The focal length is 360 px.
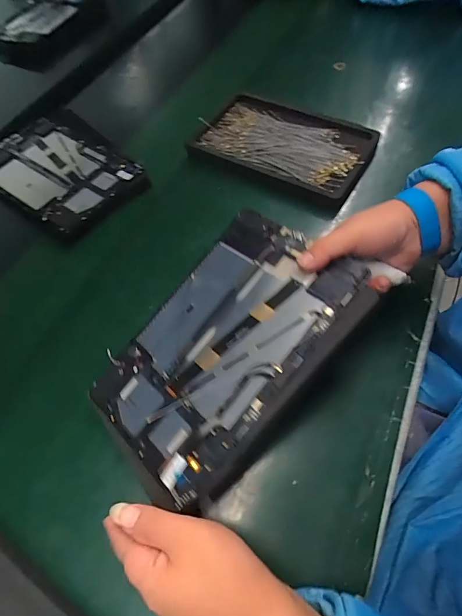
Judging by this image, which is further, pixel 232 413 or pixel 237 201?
pixel 237 201

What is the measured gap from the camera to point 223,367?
0.31m

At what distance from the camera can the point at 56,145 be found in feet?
1.85

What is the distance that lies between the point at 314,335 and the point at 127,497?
215 millimetres

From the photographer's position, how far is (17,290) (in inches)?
17.89

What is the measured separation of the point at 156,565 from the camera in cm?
22.7

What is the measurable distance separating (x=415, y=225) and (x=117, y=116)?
0.67m

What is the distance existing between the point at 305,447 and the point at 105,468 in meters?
0.19

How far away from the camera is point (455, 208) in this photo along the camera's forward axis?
0.955 feet

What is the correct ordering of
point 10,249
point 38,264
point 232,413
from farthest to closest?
point 10,249 → point 38,264 → point 232,413

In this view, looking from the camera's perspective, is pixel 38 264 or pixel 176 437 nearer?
pixel 176 437

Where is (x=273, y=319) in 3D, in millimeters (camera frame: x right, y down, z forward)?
(37, 10, 307)

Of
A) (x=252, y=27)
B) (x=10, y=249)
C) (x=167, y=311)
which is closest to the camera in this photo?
(x=167, y=311)

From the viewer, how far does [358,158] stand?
1.583ft

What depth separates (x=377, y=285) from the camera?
317 millimetres

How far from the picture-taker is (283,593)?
0.22 metres

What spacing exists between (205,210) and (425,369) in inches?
12.59

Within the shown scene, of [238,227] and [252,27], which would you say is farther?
[252,27]

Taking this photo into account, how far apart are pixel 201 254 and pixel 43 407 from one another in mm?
247

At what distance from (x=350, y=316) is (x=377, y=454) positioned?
0.14 m

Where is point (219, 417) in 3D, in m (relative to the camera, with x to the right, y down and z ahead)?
(-0.009, 0.088, 0.287)

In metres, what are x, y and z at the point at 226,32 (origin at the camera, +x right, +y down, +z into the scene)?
(-0.010, -0.555, 0.721)

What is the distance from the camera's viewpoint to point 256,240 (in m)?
0.34
